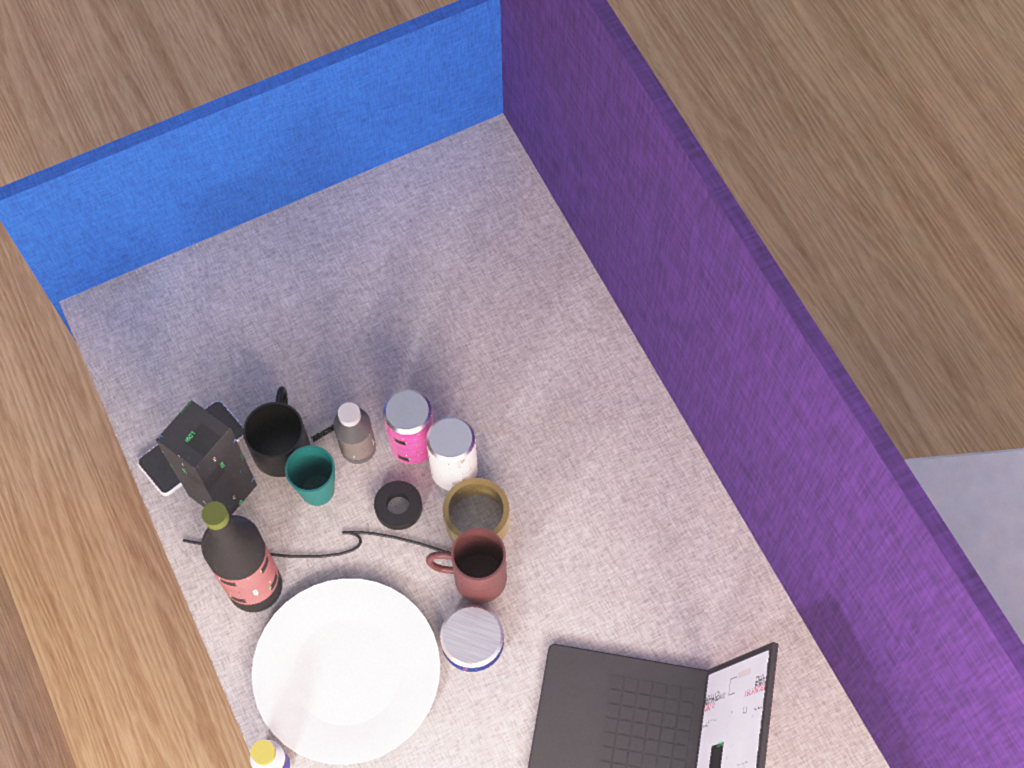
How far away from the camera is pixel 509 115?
7.858ft

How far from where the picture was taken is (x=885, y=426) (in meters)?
3.07

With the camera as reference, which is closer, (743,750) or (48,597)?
(743,750)

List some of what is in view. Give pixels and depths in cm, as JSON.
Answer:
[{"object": "mug", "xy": [274, 434], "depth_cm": 220.3}, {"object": "cup", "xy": [312, 474], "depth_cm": 217.2}]

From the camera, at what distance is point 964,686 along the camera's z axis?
164.0 centimetres

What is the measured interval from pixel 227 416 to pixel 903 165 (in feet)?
5.73

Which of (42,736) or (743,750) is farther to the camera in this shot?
(42,736)

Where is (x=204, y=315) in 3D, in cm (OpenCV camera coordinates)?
(-45.7, -10.2, 228.6)

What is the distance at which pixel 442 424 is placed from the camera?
2079mm

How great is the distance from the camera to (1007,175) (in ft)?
10.83

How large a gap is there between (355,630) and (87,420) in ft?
4.00

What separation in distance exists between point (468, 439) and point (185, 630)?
1.08m

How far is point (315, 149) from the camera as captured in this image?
227.1cm

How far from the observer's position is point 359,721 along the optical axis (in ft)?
6.67

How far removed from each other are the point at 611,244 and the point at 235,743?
125.6 cm

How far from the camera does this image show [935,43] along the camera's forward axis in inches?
135.48

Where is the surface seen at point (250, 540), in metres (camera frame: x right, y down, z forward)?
(-0.327, 0.196, 1.924)

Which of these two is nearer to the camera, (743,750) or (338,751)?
(743,750)
